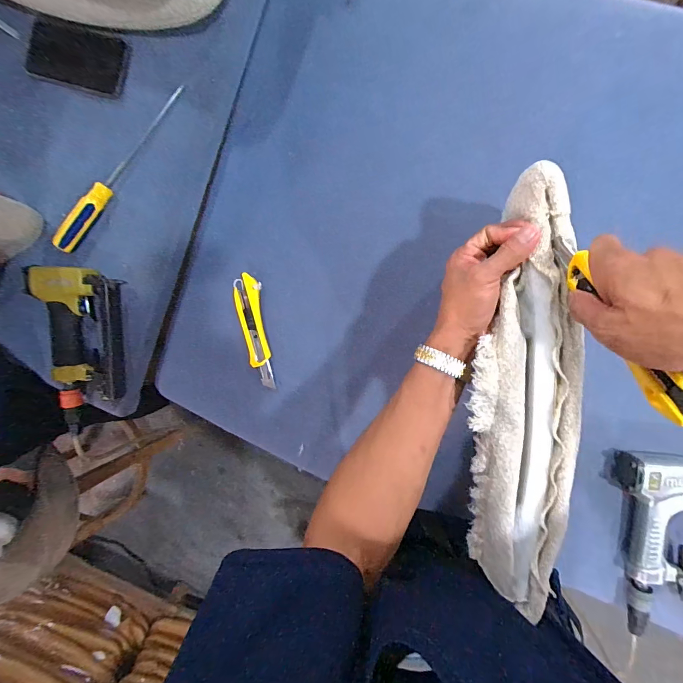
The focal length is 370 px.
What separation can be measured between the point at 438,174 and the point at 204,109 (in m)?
0.339

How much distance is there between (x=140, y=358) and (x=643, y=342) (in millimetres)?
629

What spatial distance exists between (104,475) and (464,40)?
1619mm

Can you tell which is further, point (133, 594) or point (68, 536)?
point (133, 594)

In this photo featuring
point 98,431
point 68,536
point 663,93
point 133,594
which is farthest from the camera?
point 133,594

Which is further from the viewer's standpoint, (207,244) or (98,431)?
(98,431)

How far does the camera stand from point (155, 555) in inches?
59.40

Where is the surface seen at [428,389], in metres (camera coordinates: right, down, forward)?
(0.080, 0.044, 0.337)

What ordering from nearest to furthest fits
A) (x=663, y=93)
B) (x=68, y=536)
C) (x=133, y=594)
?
(x=663, y=93)
(x=68, y=536)
(x=133, y=594)

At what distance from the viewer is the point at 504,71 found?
0.500 metres

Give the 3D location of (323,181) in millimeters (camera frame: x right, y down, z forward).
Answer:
(-26, -234, 537)

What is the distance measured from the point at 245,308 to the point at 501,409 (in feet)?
1.262

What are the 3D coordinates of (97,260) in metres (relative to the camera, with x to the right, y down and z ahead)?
(-0.349, -0.116, 0.527)

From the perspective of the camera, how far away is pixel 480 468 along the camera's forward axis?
1.144ft

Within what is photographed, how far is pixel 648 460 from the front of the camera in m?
0.493

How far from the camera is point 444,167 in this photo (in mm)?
512

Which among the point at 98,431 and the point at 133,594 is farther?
the point at 133,594

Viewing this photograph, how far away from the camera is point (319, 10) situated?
503 mm

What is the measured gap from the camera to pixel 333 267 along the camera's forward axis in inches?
21.28

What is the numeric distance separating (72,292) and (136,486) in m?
1.205

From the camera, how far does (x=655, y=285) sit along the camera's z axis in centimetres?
22.6

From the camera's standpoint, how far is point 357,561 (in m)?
0.303

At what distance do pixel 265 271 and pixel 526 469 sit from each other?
41.7cm
